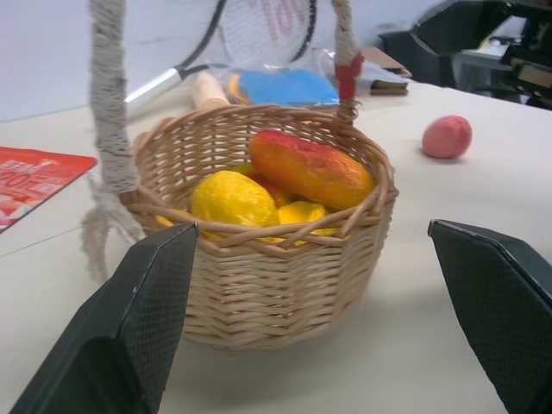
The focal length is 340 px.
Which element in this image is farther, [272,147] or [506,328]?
[272,147]

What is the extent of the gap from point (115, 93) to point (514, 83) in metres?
0.224

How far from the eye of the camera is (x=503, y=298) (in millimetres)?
69

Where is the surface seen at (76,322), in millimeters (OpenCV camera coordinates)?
(-35, 20, 59)

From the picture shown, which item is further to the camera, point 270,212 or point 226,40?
point 226,40

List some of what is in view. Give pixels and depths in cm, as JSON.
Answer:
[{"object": "peach", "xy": [448, 137], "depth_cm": 46.5}]

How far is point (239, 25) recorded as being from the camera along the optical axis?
0.762m

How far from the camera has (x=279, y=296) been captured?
20.1 cm

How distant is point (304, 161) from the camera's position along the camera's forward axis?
0.280 metres

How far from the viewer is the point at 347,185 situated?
269 millimetres

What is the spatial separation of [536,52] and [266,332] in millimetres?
226

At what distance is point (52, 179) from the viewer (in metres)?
0.442

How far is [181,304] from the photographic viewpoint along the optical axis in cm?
8.5

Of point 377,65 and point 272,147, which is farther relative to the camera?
point 377,65

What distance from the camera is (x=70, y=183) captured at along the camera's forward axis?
1.421 ft

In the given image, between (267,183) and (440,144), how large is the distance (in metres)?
0.300

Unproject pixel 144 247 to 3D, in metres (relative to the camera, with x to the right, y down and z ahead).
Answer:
(-0.029, 0.009, 0.076)

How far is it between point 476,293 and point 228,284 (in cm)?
13.8
